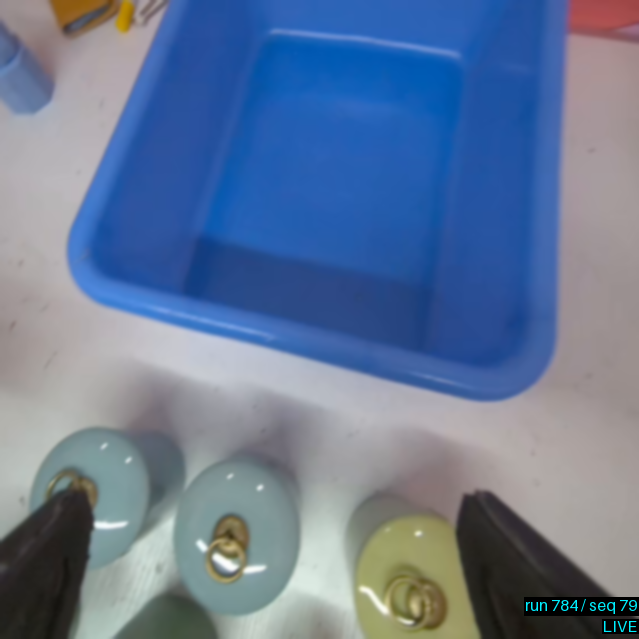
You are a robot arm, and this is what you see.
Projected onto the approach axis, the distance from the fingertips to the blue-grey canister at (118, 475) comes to 4.3 inches.
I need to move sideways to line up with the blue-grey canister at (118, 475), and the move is 4.2 inches to the left.
